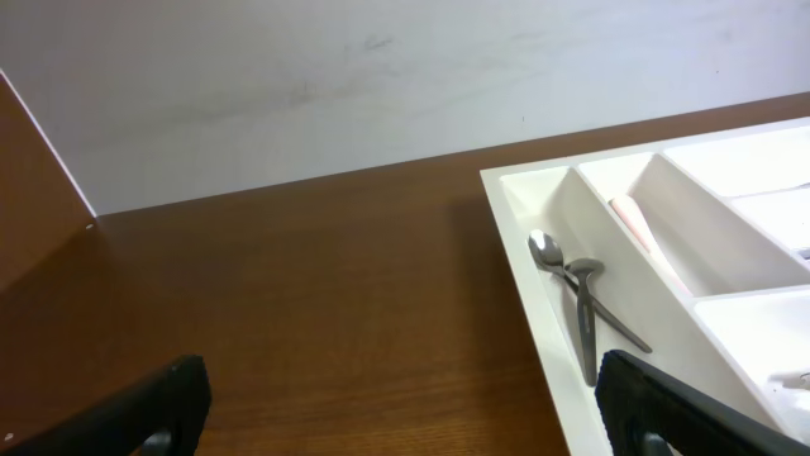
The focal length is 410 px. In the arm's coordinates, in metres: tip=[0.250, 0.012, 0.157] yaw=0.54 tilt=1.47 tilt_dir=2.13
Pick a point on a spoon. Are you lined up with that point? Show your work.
Spoon: at (547, 252)
Spot straight below the gripper: below the picture
Gap right in the picture ~ 0.104 m
Gap up in the picture ~ 0.245 m
Picture right, in the arm's axes = (cos(yaw), sin(yaw)) = (cos(0.54), sin(0.54)) = (0.858, 0.514)
Picture up, in the arm's axes = (-sin(yaw), cos(yaw)) = (-0.514, 0.858)
Move = gap right * picture right + gap up * picture up = 0.104 * (0.858, 0.514) + 0.245 * (-0.514, 0.858) = (-0.037, 0.264) m
Target = tip + move = (0.250, 0.012) + (-0.037, 0.264) = (0.213, 0.276) m
Length of the move = sqrt((-0.037)**2 + 0.264**2) = 0.267 m
Lined up (within 0.02 m)? 0.267 >= 0.02, so no
